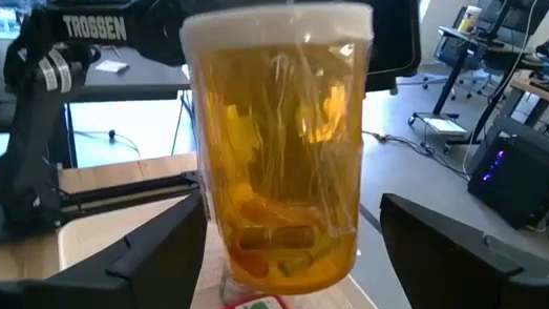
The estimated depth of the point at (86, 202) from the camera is 72 cm.
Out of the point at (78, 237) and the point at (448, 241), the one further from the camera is the point at (78, 237).
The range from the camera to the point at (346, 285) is 44 cm.
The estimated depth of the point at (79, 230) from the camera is 42 cm.
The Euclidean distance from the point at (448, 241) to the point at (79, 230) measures 45 cm.
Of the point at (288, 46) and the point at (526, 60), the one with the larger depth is the point at (526, 60).
